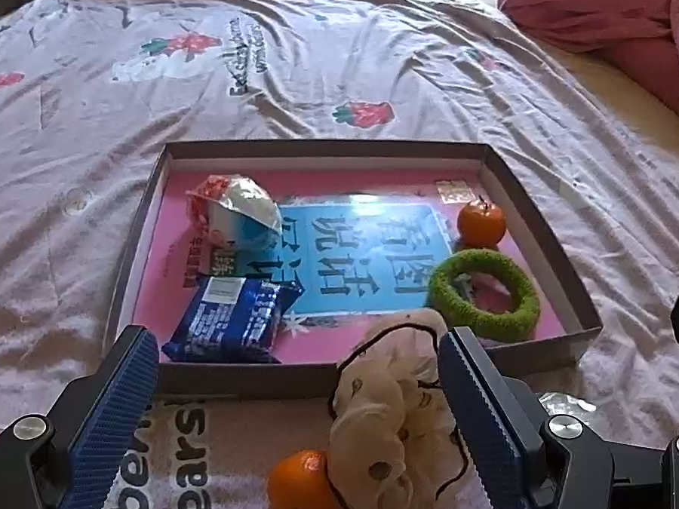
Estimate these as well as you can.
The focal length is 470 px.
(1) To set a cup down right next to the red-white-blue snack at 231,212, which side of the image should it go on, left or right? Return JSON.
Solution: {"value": "left"}
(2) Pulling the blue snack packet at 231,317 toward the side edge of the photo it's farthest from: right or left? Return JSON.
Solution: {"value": "right"}
